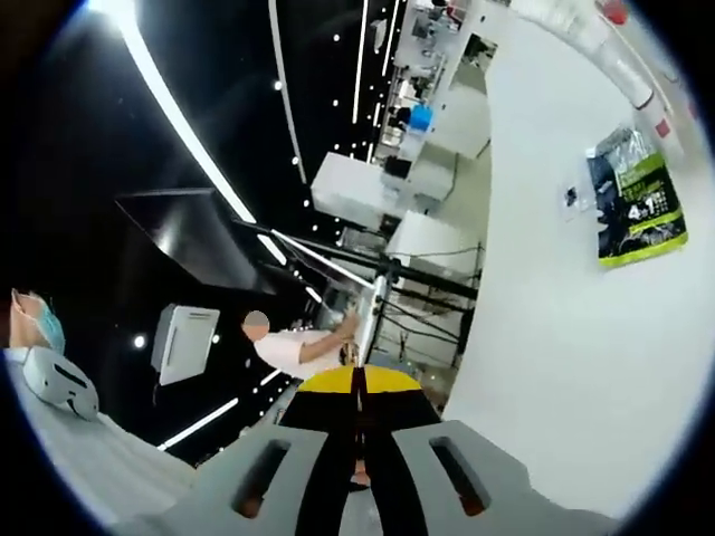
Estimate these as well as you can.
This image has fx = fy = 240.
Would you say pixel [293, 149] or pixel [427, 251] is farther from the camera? Pixel [293, 149].
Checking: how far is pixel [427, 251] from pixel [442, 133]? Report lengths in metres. 1.6 m.
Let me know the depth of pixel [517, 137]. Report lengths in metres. 0.4 m.
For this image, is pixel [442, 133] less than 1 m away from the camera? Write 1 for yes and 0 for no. 0
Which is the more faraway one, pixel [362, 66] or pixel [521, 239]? Pixel [362, 66].
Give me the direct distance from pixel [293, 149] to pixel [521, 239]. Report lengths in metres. 4.0 m.
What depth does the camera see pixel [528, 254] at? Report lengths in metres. 0.3 m.
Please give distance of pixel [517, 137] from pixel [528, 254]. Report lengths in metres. 0.3 m.
